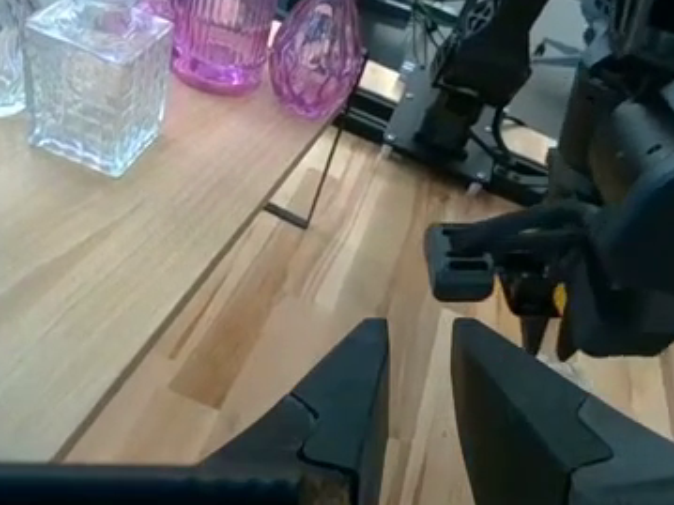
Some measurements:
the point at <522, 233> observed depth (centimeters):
34
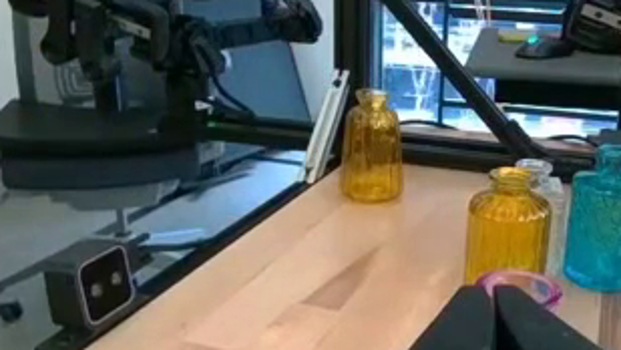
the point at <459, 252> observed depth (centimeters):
56
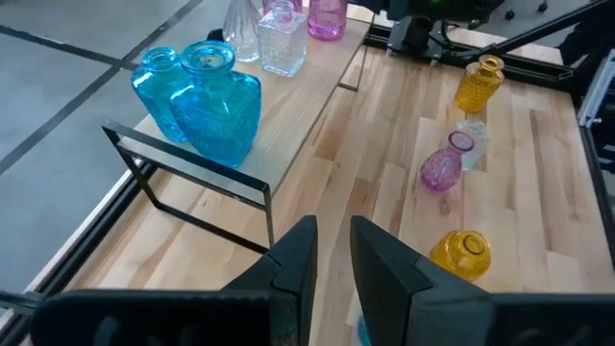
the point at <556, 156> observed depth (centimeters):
58
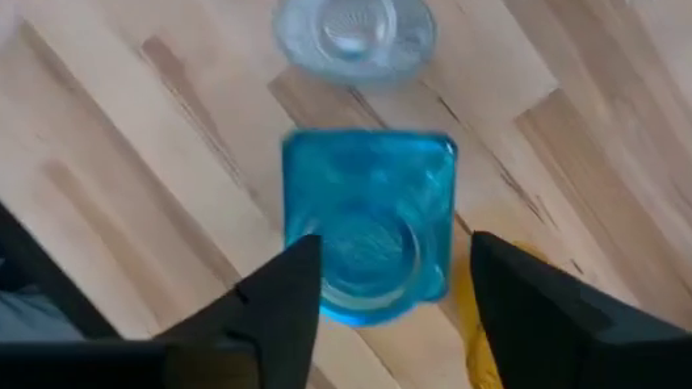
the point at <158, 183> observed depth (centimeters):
27
